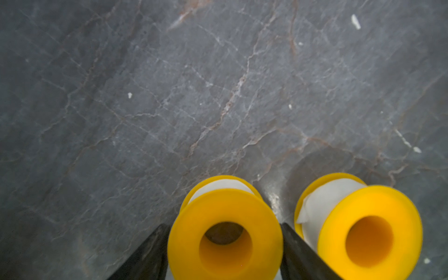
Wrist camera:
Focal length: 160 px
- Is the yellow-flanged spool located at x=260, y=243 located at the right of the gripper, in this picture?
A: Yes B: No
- A
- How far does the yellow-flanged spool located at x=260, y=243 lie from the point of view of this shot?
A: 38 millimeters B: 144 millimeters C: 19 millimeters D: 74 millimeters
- D
